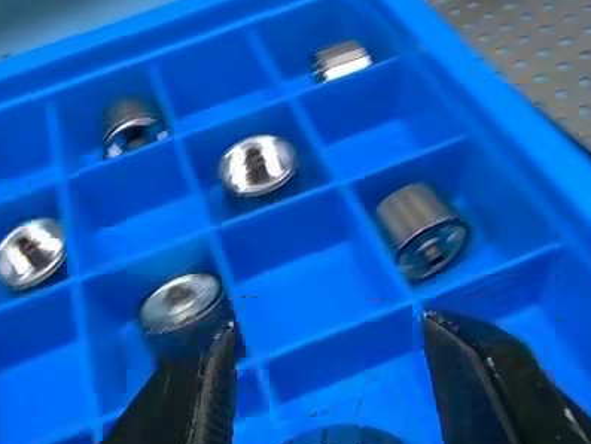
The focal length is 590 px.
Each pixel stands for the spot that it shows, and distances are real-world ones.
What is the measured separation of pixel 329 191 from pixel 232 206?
4.6 cm

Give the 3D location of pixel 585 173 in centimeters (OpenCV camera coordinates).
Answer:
(8.5, -1.4, 17.7)

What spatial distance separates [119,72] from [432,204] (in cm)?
14.7

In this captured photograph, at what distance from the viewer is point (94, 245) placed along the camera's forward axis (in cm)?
23.8

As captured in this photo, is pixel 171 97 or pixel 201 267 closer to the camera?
pixel 201 267

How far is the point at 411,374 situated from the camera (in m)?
0.20

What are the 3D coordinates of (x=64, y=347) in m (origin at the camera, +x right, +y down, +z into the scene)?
(-0.088, 0.048, 0.218)

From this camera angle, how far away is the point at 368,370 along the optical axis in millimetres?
202

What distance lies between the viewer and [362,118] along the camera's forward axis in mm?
268

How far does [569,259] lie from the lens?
17.9 cm

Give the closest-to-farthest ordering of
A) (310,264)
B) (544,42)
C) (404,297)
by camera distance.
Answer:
1. (404,297)
2. (310,264)
3. (544,42)

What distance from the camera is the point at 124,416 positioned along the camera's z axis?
74 millimetres

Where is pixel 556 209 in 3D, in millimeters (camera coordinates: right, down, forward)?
(78, -4, 180)

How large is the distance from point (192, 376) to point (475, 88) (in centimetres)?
16.5

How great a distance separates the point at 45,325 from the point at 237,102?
0.14m

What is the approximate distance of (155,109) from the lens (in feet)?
0.87

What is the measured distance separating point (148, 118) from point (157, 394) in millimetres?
193

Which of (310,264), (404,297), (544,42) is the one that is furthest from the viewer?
(544,42)

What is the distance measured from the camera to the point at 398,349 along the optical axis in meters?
0.20

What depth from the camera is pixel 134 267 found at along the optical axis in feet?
0.68

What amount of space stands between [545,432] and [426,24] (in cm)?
20.0

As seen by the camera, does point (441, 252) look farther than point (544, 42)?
No

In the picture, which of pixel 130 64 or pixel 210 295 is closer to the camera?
pixel 210 295
